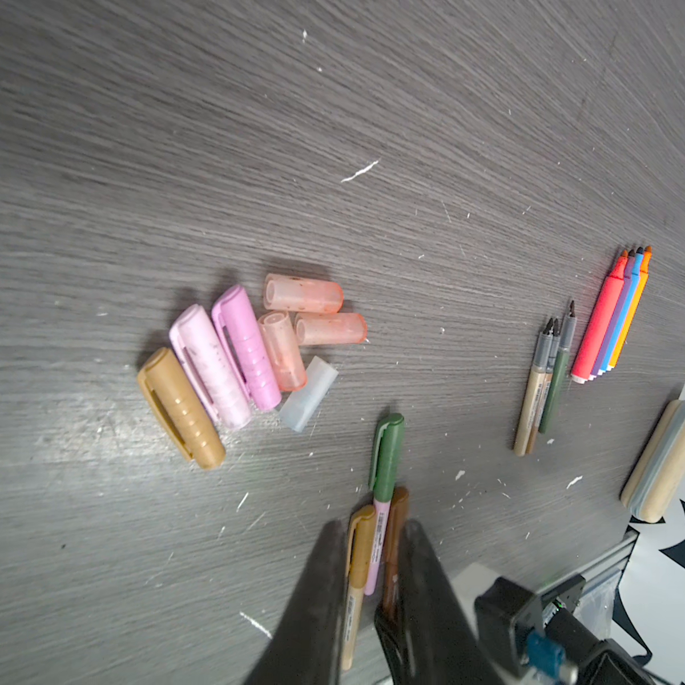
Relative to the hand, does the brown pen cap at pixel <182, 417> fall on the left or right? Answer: It's left for the brown pen cap at pixel <182, 417>.
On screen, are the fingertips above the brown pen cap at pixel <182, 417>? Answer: No.
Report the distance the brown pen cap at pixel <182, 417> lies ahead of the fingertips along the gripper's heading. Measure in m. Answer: About 0.070 meters along the axis.
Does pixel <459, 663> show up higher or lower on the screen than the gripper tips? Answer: In the shot, pixel <459, 663> appears lower than the gripper tips.
